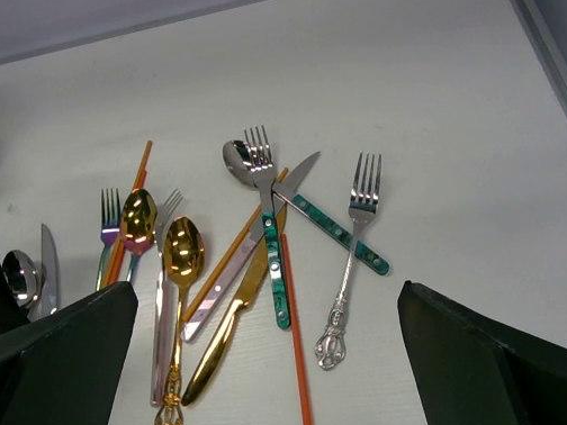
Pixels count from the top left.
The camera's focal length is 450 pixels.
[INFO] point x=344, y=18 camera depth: 0.553 metres
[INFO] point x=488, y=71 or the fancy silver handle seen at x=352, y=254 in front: the fancy silver handle seen at x=352, y=254
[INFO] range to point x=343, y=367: 0.370 metres
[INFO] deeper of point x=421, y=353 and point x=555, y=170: point x=555, y=170
